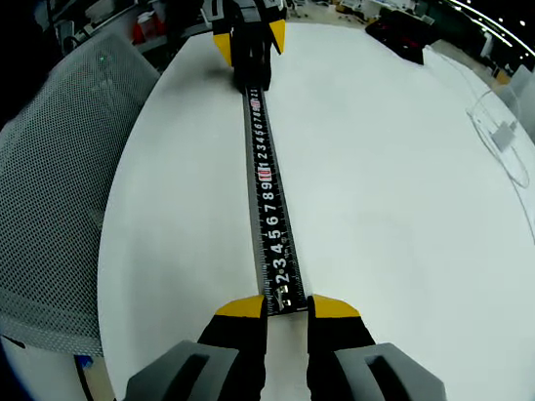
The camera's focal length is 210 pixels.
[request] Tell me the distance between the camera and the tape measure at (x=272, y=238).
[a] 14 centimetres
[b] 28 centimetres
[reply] [a]
